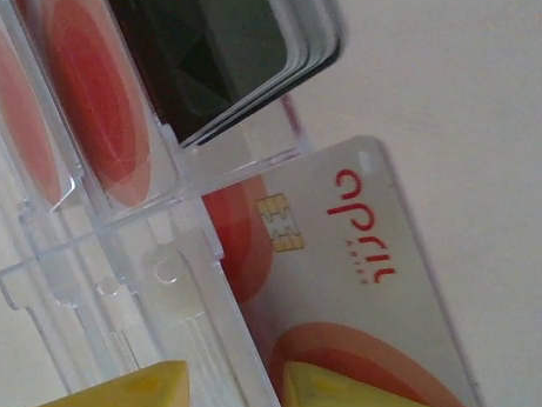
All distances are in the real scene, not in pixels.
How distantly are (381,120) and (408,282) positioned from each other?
0.120 metres

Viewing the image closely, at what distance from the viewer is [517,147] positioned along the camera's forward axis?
0.189m

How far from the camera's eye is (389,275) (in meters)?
0.075

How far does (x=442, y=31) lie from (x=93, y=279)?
0.538 ft

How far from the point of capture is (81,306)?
0.567 feet

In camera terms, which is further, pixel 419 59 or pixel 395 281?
pixel 419 59

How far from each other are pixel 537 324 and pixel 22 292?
0.206 m

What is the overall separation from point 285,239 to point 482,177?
0.418 feet

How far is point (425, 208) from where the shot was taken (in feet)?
0.611

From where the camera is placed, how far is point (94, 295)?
0.567 ft

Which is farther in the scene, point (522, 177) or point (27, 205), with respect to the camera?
point (522, 177)

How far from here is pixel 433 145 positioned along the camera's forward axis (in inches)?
7.30

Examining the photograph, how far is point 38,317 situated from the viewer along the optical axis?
0.172 metres

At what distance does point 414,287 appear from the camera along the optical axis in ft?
0.238

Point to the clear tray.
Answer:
[33,241]

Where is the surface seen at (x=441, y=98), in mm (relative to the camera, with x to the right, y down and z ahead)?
(65, -40, 185)

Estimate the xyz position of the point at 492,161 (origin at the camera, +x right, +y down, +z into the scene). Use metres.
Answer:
(0.086, -0.016, 0.188)

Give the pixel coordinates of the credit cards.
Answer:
(92, 88)

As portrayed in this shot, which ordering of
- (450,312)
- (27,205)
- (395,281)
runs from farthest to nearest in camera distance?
(450,312)
(27,205)
(395,281)
